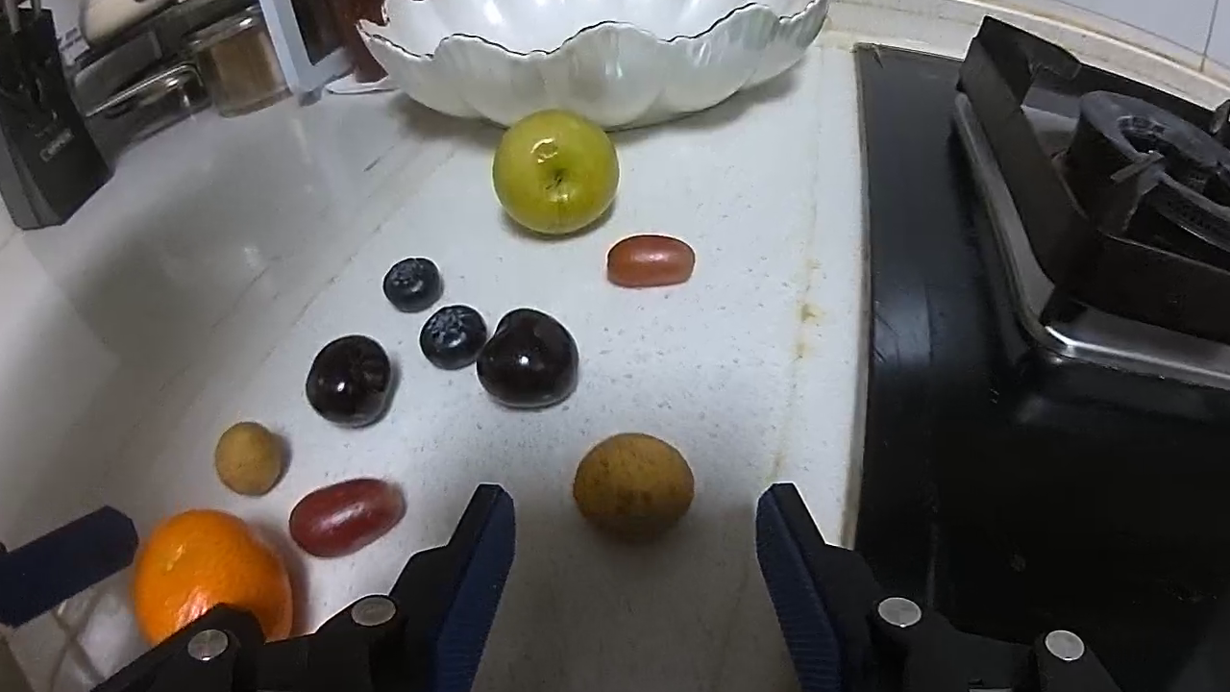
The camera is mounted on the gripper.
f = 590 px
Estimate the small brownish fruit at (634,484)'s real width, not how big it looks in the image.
Around 0.03 m across.
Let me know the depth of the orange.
0.10 m, roughly.
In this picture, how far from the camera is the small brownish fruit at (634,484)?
Around 0.13 m.
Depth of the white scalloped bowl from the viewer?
It's 0.22 m away.
